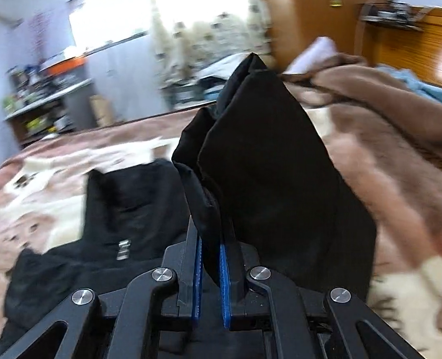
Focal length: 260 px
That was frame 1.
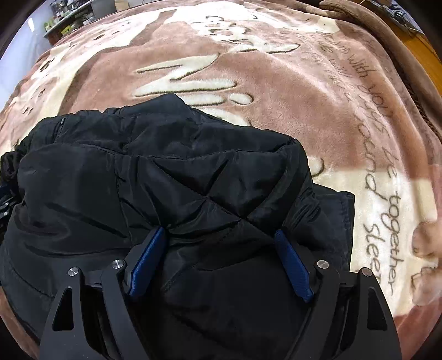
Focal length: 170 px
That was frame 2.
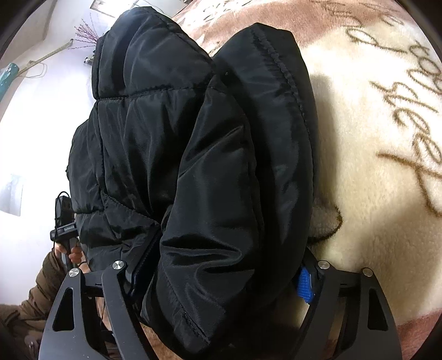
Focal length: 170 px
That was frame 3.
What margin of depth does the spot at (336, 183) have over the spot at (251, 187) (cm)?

2 centimetres

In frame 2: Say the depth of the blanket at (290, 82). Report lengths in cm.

19 centimetres

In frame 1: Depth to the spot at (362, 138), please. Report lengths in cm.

53 centimetres

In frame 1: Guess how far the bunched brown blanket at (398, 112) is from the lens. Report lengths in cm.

46 centimetres

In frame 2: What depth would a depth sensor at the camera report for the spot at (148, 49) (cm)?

23 centimetres

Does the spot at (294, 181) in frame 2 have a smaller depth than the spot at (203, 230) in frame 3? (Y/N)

N

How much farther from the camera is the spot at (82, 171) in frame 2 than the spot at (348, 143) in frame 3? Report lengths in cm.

3 centimetres

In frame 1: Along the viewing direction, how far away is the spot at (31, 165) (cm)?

99 centimetres

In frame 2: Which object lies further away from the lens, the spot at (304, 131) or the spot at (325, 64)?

the spot at (325, 64)

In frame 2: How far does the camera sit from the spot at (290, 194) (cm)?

11 centimetres

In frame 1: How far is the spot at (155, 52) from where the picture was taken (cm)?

170 centimetres

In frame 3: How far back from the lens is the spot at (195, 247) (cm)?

7 centimetres

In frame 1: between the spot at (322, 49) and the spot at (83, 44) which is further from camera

the spot at (83, 44)

